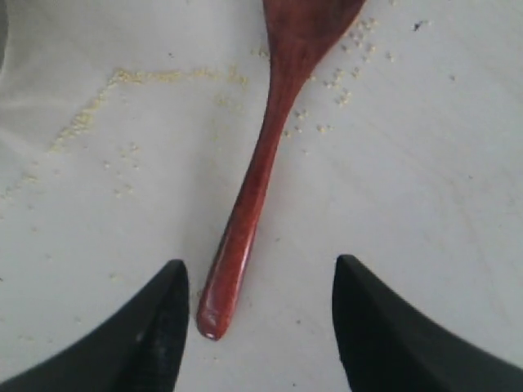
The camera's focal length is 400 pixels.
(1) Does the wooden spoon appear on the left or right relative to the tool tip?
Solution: From what I can see, right.
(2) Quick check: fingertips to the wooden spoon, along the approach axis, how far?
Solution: 0.067 m ahead.
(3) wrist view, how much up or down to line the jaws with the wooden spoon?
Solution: 0.072 m up in the wrist view.
